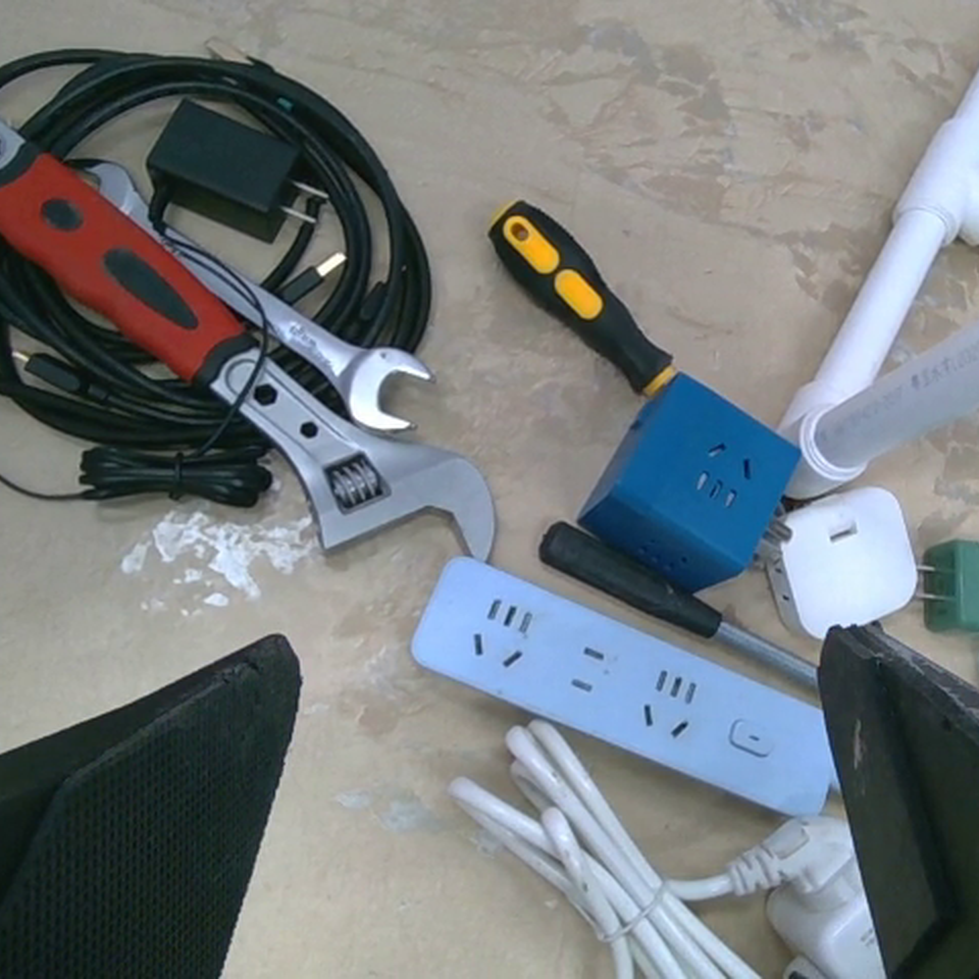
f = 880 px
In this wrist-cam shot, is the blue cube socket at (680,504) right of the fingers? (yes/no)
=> Yes.
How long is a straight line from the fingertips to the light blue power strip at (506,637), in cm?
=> Around 18 centimeters.
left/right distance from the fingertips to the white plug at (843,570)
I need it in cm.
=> Right 10 centimeters.
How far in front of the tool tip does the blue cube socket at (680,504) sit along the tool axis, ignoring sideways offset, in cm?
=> Around 13 centimeters.
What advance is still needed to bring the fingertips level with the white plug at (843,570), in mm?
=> Around 147 millimeters.
